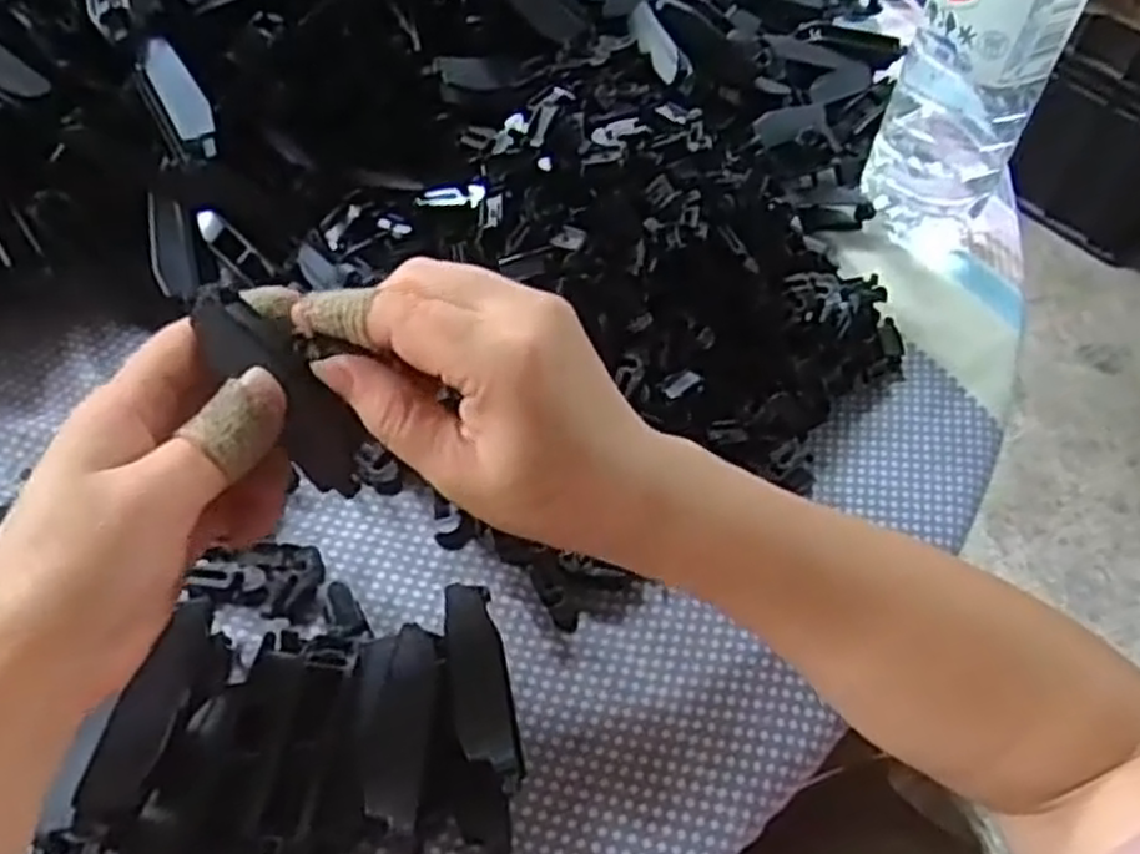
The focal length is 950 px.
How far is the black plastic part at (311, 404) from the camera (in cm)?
29.4
